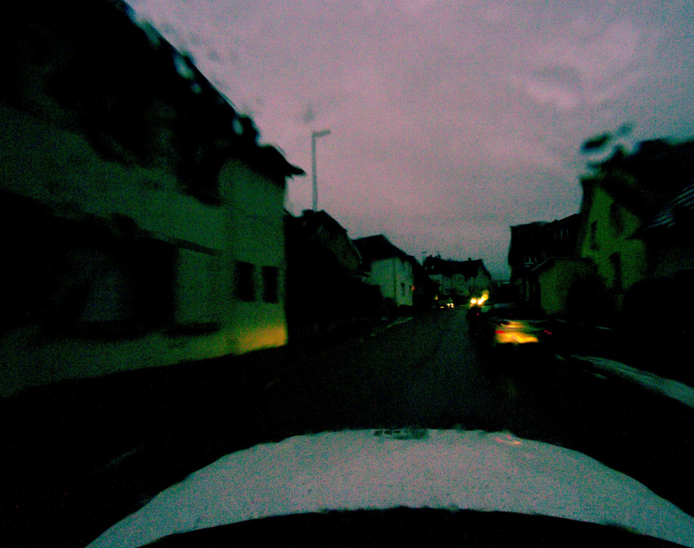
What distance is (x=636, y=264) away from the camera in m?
12.0

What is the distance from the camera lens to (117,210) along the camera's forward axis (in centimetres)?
663

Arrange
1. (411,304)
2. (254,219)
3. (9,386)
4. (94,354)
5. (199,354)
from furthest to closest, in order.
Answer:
(411,304), (254,219), (199,354), (94,354), (9,386)

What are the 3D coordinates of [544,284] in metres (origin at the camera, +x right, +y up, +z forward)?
(13.43, -0.64, 21.91)

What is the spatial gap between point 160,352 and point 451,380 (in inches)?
222

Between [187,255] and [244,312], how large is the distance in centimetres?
226

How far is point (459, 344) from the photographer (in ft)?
38.1

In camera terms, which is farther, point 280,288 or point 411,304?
point 411,304

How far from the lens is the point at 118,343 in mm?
6417

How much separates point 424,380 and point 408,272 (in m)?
32.1

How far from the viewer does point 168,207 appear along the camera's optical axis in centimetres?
765

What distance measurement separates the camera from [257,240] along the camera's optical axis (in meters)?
10.6

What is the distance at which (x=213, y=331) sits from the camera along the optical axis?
855cm

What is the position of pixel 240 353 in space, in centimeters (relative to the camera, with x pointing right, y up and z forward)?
(-270, -207, 941)

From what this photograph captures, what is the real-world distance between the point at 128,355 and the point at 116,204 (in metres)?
2.56

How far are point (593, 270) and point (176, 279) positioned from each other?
20169 millimetres

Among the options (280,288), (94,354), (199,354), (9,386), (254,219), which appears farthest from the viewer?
(280,288)

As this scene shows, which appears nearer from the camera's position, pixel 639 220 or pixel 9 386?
pixel 9 386

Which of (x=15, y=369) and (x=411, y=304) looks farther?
(x=411, y=304)

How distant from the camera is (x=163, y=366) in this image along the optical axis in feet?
23.5

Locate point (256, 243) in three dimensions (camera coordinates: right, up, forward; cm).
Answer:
(-250, 83, 1046)

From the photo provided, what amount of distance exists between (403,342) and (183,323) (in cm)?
709

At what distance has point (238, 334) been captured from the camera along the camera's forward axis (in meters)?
9.34
